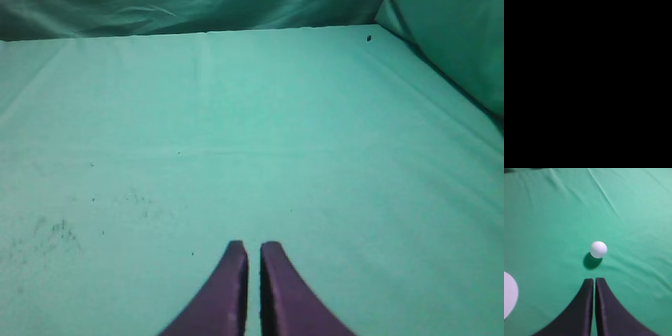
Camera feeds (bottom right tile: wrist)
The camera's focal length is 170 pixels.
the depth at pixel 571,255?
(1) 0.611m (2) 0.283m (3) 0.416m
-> 3
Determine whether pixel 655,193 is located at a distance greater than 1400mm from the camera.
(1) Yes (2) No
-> 2
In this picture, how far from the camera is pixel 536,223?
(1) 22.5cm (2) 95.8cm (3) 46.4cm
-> 3
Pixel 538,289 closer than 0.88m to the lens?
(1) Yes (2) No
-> 1
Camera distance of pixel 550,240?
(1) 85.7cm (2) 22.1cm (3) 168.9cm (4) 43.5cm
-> 4
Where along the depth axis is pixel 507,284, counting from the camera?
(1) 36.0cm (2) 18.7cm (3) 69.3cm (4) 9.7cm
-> 1
